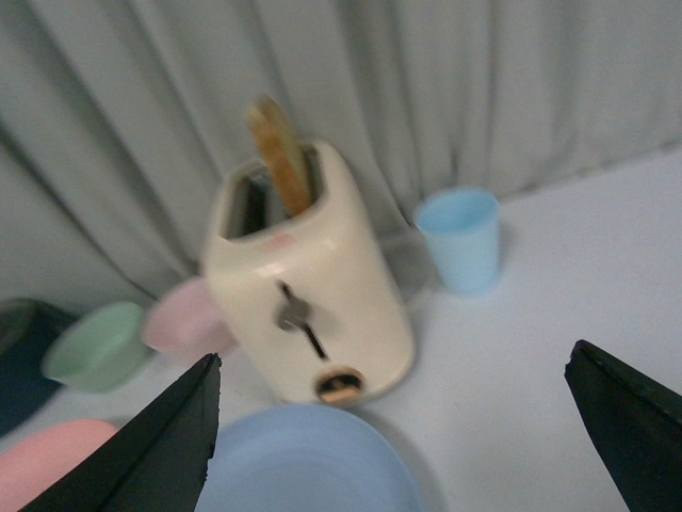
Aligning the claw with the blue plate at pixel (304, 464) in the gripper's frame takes 4.0 centimetres to the left and 25.6 centimetres down.
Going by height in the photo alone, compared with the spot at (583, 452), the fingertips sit higher.
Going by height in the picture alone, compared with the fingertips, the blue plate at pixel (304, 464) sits lower.
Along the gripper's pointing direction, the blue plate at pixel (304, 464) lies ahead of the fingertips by 14.6 centimetres.
